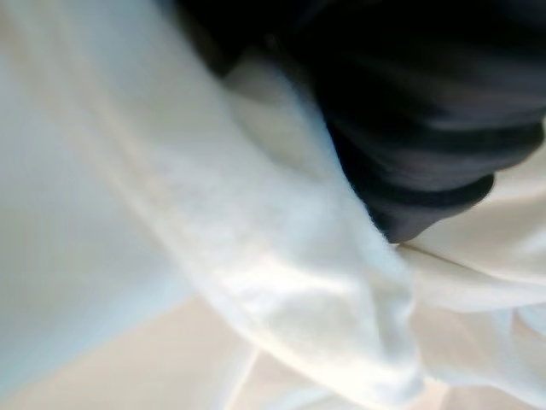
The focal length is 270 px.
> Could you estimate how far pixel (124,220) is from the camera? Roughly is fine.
~8 cm
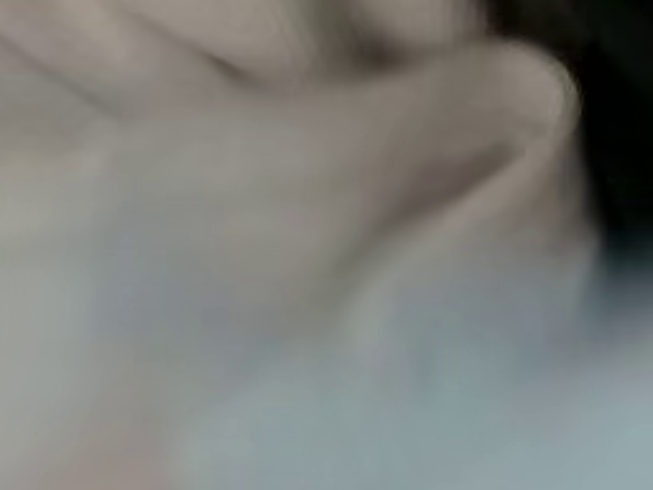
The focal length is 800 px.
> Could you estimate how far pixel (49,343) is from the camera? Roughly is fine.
~9 cm
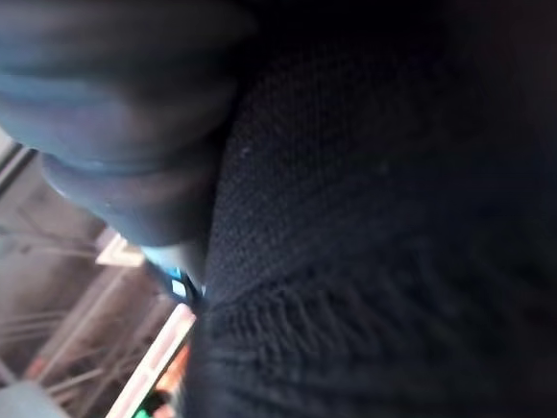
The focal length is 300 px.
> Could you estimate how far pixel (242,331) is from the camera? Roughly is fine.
~5 cm
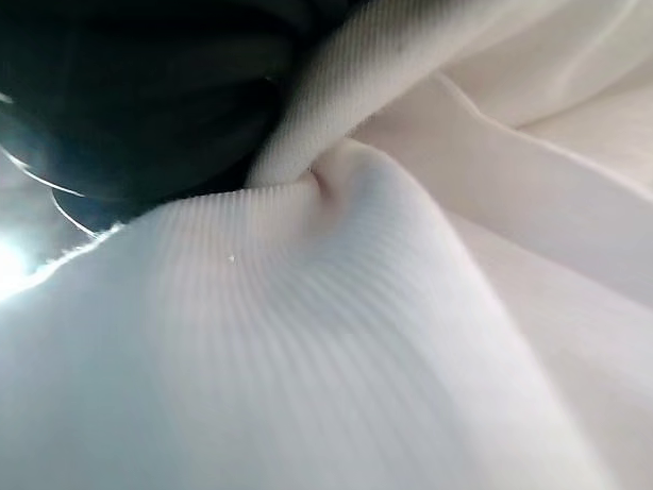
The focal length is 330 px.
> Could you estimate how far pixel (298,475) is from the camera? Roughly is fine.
~5 cm
